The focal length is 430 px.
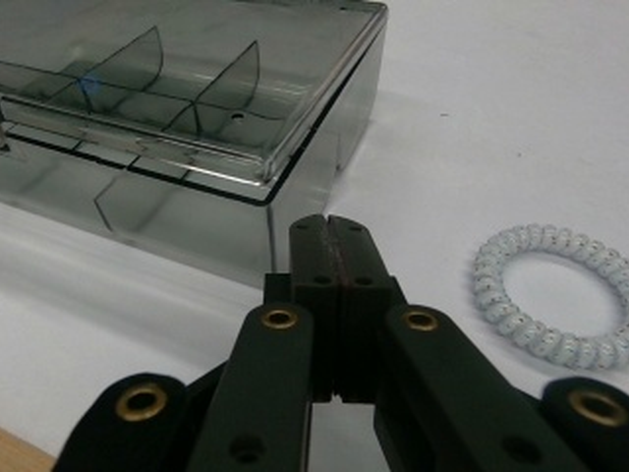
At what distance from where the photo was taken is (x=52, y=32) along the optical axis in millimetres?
220

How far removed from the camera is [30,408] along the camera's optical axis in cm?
11.1

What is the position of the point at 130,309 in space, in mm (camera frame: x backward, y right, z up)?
(-132, -58, -23)

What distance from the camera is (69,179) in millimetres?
125

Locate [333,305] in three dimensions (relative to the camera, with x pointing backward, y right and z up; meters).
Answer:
(-0.077, 0.003, -0.012)

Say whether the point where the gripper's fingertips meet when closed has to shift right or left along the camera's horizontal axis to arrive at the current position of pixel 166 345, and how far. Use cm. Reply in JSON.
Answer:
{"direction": "left", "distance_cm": 4.6}

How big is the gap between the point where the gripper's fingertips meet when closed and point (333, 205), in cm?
5.7

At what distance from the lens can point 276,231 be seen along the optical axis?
0.363 ft

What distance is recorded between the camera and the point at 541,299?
13.8 cm

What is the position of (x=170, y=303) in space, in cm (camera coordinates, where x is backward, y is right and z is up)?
(-13.4, -4.6, -2.2)

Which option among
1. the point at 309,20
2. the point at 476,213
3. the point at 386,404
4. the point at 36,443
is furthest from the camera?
the point at 309,20

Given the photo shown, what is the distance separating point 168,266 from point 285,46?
121 mm

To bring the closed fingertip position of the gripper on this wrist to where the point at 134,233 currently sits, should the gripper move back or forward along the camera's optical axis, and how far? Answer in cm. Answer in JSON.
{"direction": "forward", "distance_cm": 2.5}

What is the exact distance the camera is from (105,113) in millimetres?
189

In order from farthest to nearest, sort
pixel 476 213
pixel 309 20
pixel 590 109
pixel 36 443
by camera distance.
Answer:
pixel 590 109 → pixel 309 20 → pixel 476 213 → pixel 36 443

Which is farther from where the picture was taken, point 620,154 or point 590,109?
point 590,109

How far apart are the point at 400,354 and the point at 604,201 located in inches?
5.78

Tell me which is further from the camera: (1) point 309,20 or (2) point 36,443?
(1) point 309,20

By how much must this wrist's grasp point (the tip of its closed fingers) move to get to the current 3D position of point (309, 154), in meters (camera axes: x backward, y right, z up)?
(-0.008, -0.004, 0.030)

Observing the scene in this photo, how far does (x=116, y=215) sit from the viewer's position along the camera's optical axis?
0.432 feet

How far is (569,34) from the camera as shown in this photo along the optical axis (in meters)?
0.27

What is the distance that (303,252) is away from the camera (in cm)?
8.8

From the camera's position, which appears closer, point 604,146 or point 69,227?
point 69,227

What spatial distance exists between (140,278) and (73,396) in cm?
4.1

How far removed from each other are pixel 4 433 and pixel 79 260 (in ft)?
0.19

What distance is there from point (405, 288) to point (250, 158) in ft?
0.22

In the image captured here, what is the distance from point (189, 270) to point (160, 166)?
0.04 meters
